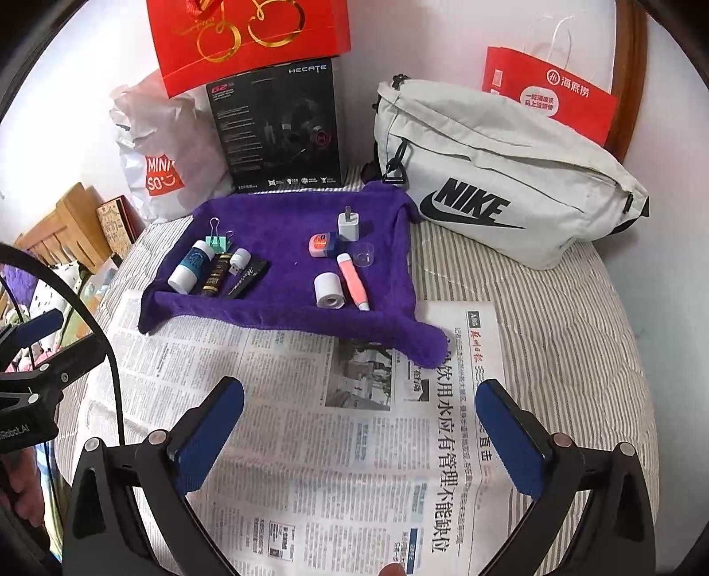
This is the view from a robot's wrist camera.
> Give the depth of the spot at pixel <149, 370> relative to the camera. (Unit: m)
Close to 0.258 metres.
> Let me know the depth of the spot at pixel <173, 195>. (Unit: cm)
I'd say 37.7 centimetres.
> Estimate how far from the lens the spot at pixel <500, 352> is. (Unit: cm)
Looks like 25.4 centimetres.
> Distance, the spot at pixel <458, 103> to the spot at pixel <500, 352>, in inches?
They're about 11.9 inches apart.
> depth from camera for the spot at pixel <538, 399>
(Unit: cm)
It's roughly 22.5 centimetres from the lens.
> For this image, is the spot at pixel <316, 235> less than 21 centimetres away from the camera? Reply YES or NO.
NO
